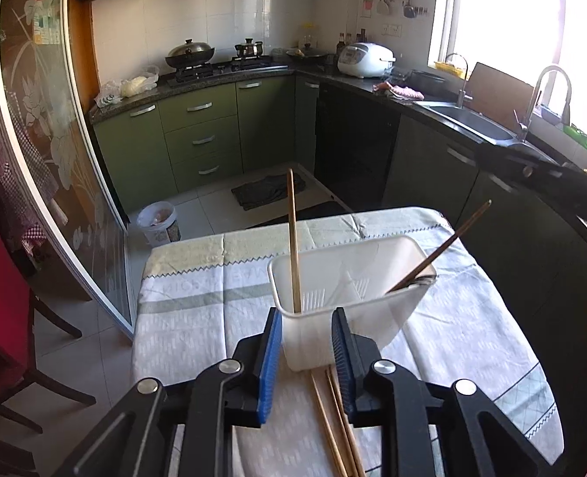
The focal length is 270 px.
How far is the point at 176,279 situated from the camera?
40.7cm

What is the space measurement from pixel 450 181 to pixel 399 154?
0.270 metres

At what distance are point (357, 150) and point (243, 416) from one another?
53.58 inches

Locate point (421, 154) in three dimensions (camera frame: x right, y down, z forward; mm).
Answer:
(498, -337, 939)

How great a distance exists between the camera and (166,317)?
35.7 centimetres

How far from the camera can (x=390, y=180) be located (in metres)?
1.161

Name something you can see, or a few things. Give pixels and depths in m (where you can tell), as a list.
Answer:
- wooden chopstick (293, 235)
- dark-handled fork (443, 243)
- cloth-covered table (203, 296): 0.385 m
- white plastic utensil holder (352, 287): 0.267 m

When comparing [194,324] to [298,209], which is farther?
[298,209]

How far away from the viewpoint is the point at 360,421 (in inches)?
2.42

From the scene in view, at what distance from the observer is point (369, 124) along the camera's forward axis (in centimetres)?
113.1

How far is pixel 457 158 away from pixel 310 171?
114.1 centimetres

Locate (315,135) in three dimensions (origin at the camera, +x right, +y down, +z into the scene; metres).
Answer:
(0.131, -0.639, 1.575)

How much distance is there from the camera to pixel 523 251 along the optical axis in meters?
0.643

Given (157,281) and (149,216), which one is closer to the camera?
(157,281)

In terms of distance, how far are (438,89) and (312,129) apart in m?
0.803

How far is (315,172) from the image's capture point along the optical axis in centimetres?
177.3

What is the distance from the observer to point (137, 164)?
4.537ft

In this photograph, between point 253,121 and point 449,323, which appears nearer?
point 449,323
